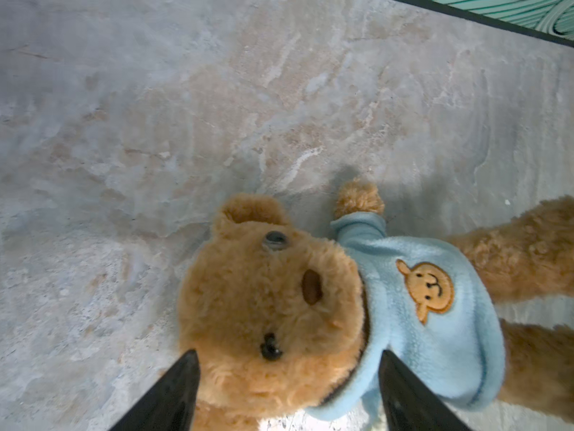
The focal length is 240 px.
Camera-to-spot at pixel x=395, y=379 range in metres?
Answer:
0.078 m or so.
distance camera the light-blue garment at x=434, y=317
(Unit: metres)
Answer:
Depth: 0.145 m.
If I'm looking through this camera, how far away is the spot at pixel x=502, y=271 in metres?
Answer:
About 0.182 m.
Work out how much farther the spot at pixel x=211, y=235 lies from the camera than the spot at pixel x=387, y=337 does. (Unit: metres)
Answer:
It's 0.077 m farther away.
